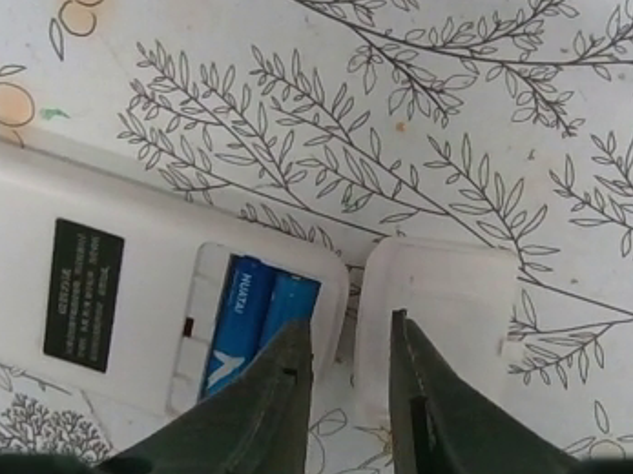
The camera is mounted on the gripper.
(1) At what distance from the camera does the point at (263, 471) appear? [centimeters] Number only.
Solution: 8.2
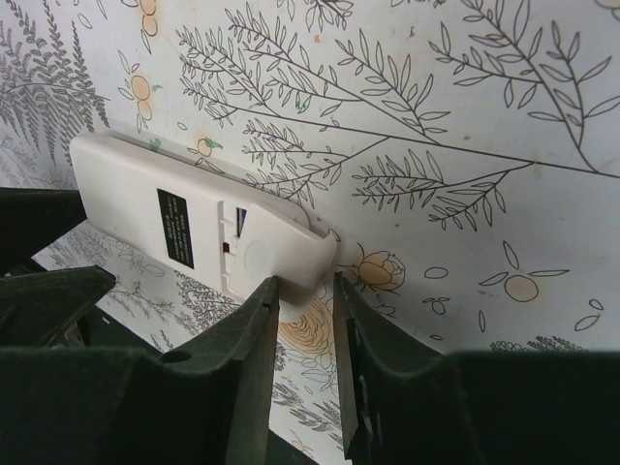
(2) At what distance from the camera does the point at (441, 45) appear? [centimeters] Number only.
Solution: 9.8
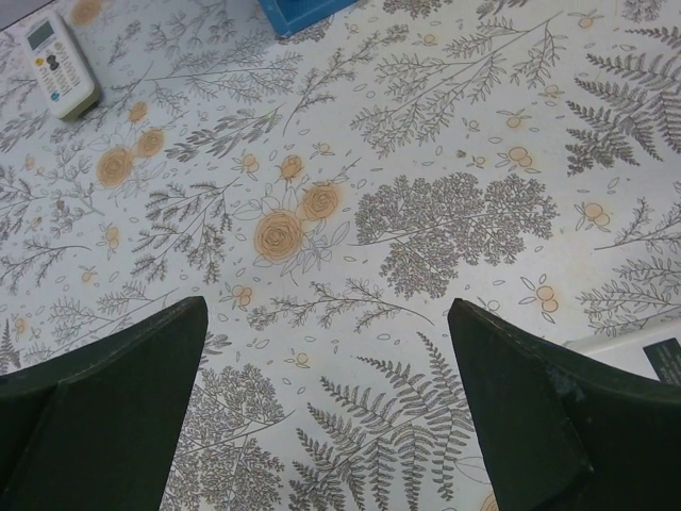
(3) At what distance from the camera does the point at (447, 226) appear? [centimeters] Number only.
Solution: 28.3
